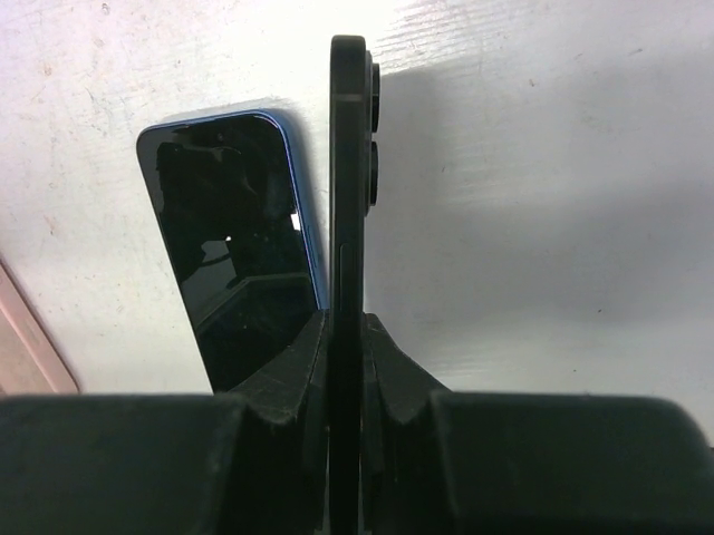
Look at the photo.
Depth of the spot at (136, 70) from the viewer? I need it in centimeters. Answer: Approx. 17.5 centimeters.
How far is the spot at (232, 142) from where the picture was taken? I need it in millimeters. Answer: Approx. 165 millimeters.
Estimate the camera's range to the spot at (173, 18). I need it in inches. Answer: Approx. 6.4 inches.
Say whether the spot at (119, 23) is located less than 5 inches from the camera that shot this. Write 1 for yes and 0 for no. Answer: 0
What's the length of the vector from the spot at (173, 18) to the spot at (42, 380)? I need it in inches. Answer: Approx. 9.4 inches.
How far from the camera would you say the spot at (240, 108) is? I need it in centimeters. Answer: Approx. 16.9 centimeters.
